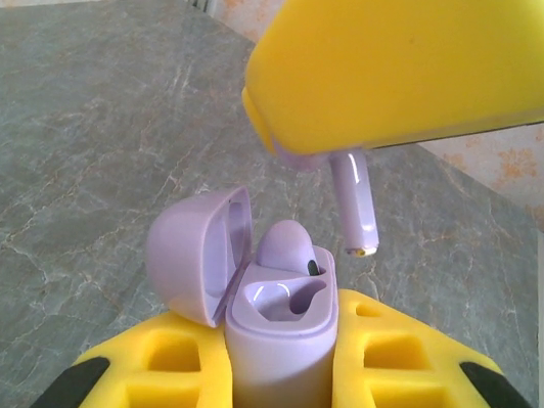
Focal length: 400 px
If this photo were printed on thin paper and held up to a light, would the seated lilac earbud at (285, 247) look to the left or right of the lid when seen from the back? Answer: left
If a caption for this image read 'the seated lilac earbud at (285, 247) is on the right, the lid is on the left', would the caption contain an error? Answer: no
